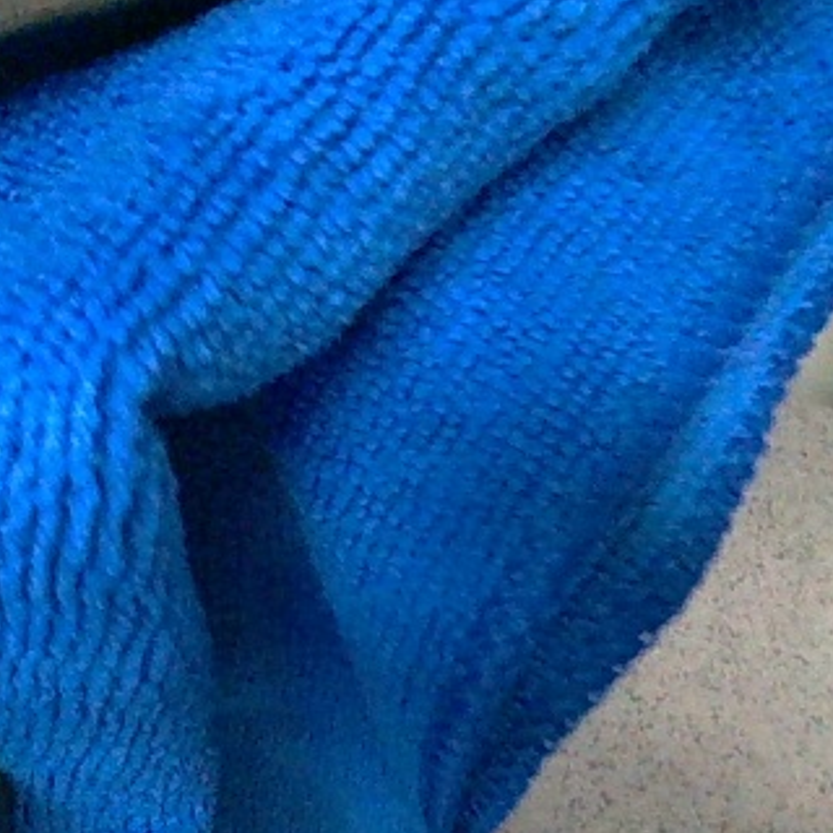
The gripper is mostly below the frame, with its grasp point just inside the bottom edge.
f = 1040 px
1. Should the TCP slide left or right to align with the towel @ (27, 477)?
left
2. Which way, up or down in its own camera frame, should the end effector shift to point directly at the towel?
up
